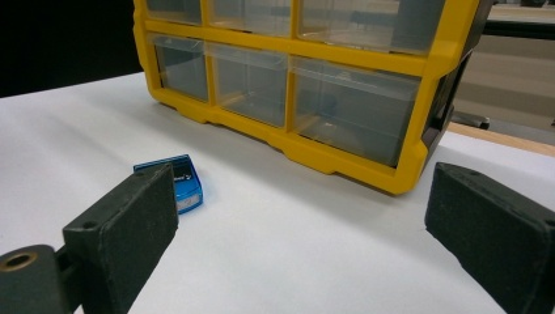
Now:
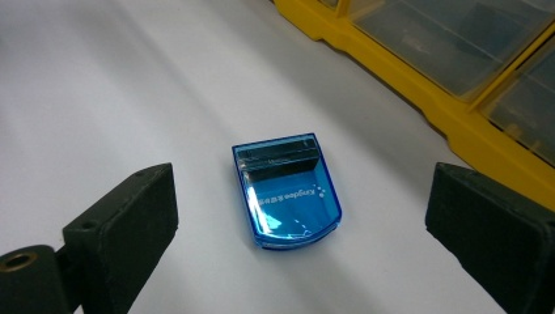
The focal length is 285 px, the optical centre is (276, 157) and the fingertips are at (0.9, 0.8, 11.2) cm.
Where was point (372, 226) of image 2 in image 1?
[230, 198]
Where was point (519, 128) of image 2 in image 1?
[319, 135]
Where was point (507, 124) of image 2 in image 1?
[313, 135]
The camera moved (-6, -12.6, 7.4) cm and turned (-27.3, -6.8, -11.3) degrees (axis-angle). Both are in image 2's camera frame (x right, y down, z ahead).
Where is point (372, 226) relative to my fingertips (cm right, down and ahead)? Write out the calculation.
In image 1: (230, 198)
Lens distortion: small
Without the rotation = (230, 198) rotated by (27.3, 6.8, 11.3) degrees = (270, 52)
Shift in y = 52 − 226 = -174 px
Pixels from centre = 52 − 157 = -105 px
Depth = (focal length × move down − pixels from centre × move ahead) ÷ shift = (285 × (-12.6) − (-105) × 7.4) ÷ (-174) = (-3591 − (-777)) ÷ (-174) = -2814 ÷ (-174) = 16.2 cm
Right of the camera = (x − centre x) × depth ÷ focal length = (372 − 276) × 16.2 ÷ 285 = 5.5 cm
Down from the camera = (y − centre y) × depth ÷ focal length = (226 − 157) × 16.2 ÷ 285 = 3.9 cm
Offset = (right, down, depth) − fingertips = (5.5, 3.9, 16.2) − (0.9, 0.8, 11.2) = (4.6, 3.1, 5.0) cm
If I closed now, would that point be between the fingertips? no
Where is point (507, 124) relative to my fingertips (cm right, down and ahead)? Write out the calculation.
In image 1: (313, 135)
Lens distortion: small
Without the rotation = (313, 135) rotated by (27.3, 6.8, 11.3) degrees = (377, -7)
Shift in y = -7 − 124 = -131 px
Pixels from centre = -7 − 157 = -164 px
Depth = (focal length × move down − pixels from centre × move ahead) ÷ shift = (285 × (-12.6) − (-164) × 7.4) ÷ (-131) = (-3591 − (-1213.6)) ÷ (-131) = -2377.4 ÷ (-131) = 18.1 cm
Right of the camera = (x − centre x) × depth ÷ focal length = (507 − 276) × 18.1 ÷ 285 = 14.7 cm
Down from the camera = (y − centre y) × depth ÷ focal length = (124 − 157) × 18.1 ÷ 285 = -2.1 cm
Offset = (right, down, depth) − fingertips = (14.7, -2.1, 18.1) − (0.9, 0.8, 11.2) = (13.8, -2.9, 6.9) cm
If I closed now, would that point be between the fingertips? no
